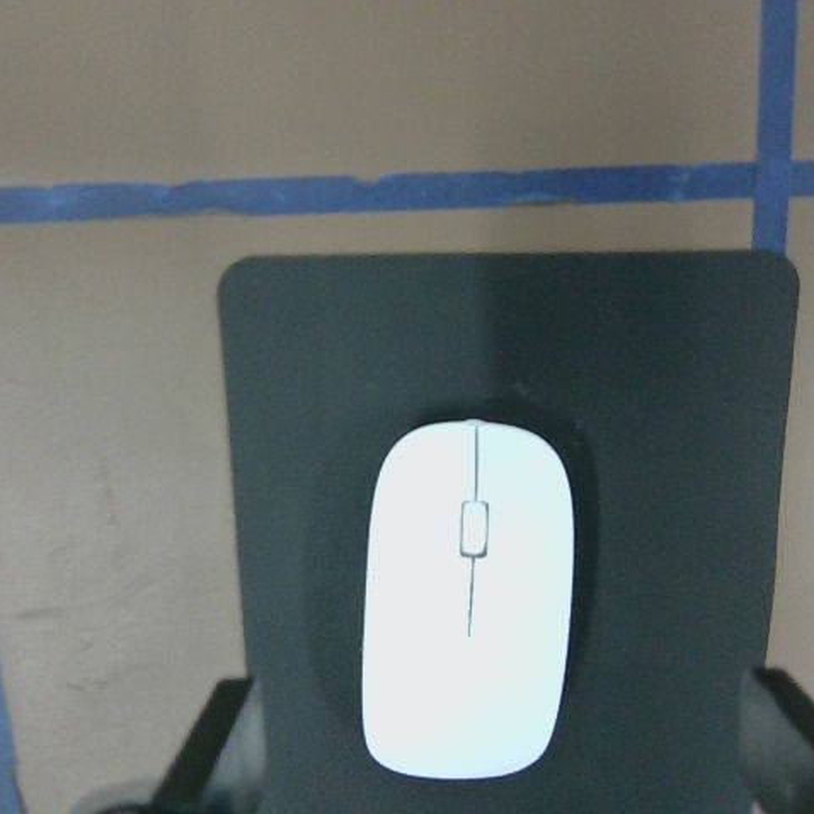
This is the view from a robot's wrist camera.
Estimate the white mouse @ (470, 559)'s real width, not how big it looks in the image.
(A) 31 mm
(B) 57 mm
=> B
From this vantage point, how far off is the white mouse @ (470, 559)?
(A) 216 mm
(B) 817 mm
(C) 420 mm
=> A
